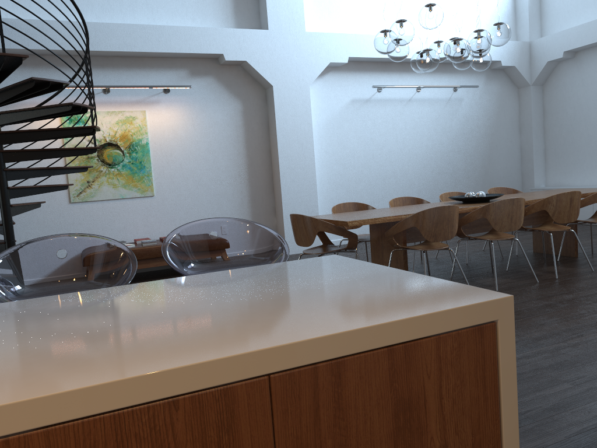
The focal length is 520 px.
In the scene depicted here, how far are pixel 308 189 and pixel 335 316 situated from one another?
688 cm

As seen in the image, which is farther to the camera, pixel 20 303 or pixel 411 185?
pixel 411 185

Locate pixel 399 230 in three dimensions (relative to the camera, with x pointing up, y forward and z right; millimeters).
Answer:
(-55, 4612, 897)

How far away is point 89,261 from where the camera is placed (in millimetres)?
2094

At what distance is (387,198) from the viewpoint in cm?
893

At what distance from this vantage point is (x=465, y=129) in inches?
375

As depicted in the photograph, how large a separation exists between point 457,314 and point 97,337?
2.60 ft

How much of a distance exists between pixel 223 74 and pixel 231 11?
37.4 inches

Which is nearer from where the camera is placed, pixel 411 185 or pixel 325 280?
pixel 325 280

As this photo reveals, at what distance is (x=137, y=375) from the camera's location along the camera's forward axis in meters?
0.88

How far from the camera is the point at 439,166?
9336 millimetres

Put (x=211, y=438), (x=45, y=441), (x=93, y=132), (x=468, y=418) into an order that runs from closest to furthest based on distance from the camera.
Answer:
1. (x=45, y=441)
2. (x=211, y=438)
3. (x=468, y=418)
4. (x=93, y=132)

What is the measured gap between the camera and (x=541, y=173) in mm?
9942

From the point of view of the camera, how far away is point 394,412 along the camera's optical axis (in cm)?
109

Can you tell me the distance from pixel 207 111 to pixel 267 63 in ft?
3.75

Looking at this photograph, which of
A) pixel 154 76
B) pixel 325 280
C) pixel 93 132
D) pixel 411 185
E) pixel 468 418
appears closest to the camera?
pixel 468 418

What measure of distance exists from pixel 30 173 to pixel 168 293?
4.74m

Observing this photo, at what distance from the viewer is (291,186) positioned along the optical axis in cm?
787

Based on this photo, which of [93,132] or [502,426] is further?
[93,132]

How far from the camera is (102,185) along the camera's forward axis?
7064 mm

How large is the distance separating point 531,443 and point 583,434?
9.5 inches

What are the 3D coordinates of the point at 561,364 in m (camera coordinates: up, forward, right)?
(-0.80, 2.94, 1.50)

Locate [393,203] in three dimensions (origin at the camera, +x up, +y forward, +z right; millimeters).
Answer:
(245, 6299, 1161)
